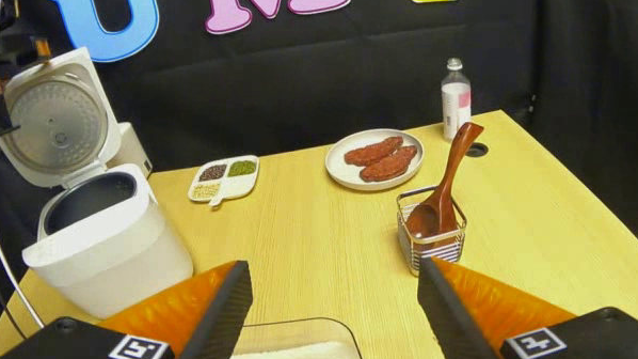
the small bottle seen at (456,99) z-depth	64.2 centimeters
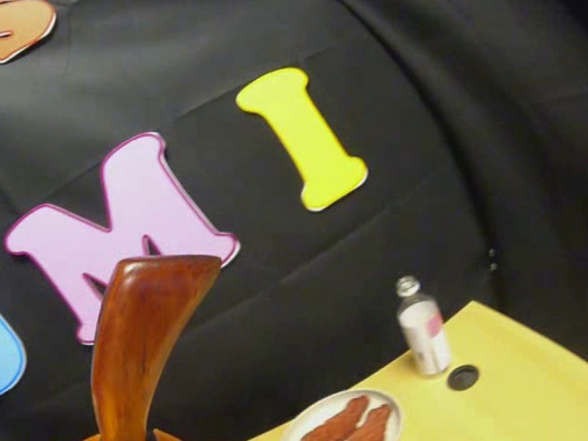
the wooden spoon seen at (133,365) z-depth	8.9 centimeters
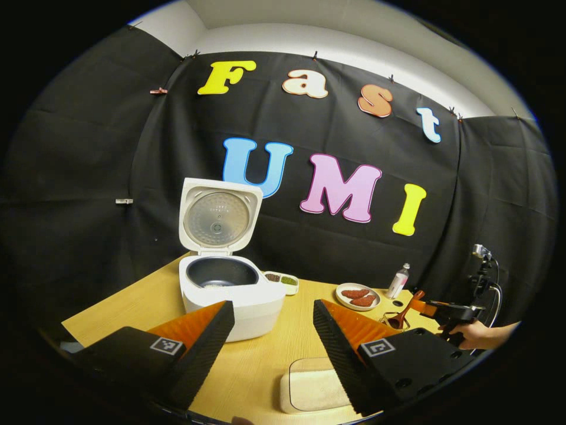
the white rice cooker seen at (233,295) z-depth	34.2 centimeters
